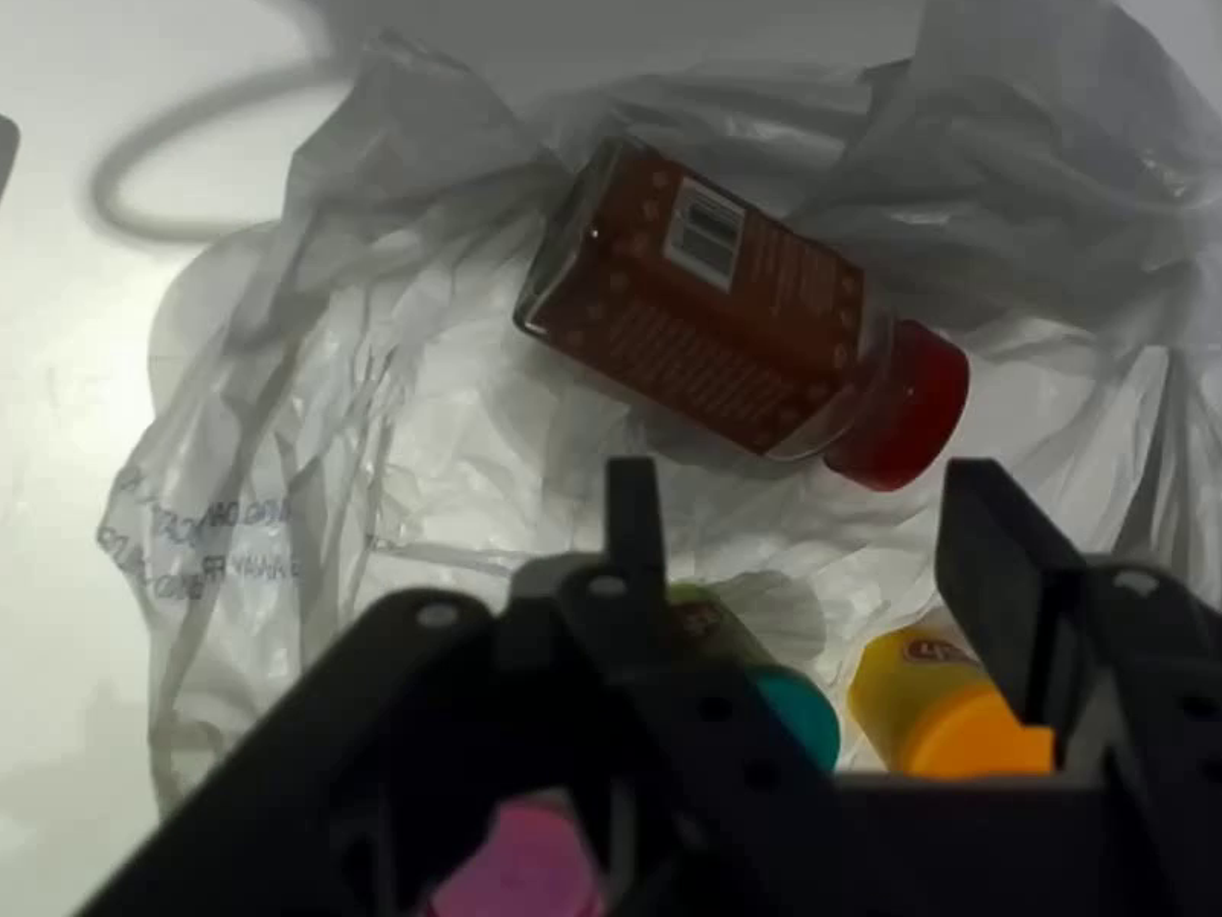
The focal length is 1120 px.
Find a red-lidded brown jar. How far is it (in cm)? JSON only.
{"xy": [710, 308], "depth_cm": 23.5}
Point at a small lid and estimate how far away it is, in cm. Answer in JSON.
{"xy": [885, 449], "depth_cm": 27.8}
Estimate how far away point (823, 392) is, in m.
0.251
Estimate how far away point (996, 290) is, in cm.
30.9
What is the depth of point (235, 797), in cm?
9.1
